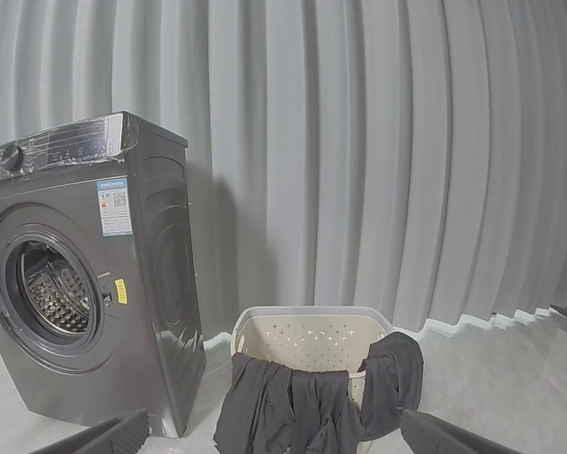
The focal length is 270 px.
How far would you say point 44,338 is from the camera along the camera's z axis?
53.4 centimetres

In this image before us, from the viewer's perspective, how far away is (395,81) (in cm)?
99.6

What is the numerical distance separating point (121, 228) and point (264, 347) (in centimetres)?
51.0

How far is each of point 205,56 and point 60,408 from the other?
4.434 ft

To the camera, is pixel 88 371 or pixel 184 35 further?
pixel 184 35

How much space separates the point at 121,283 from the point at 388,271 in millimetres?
1001

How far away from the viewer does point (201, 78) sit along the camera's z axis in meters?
0.99

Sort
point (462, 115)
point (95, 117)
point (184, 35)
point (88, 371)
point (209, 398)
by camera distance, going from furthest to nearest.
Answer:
1. point (462, 115)
2. point (184, 35)
3. point (209, 398)
4. point (88, 371)
5. point (95, 117)

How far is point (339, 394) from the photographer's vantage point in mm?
475

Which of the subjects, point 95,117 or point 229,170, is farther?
point 229,170

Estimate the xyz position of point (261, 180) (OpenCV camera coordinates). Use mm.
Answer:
(-84, -185, 1088)

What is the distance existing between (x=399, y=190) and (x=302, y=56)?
0.63 metres

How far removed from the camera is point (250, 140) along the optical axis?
40.22 inches

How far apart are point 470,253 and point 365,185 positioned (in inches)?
24.03

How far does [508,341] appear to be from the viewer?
1062 mm

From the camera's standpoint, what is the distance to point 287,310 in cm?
73.6

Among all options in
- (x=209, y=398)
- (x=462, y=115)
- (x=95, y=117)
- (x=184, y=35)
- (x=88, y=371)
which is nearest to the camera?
(x=95, y=117)

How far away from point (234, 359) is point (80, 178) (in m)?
0.48

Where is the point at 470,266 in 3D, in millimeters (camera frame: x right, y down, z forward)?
(894, 157, 1146)

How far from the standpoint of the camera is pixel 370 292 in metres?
1.15

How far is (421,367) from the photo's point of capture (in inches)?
19.78

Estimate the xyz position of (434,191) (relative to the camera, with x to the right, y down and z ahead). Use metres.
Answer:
(0.634, -0.166, 1.085)

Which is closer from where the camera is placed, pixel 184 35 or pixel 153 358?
pixel 153 358
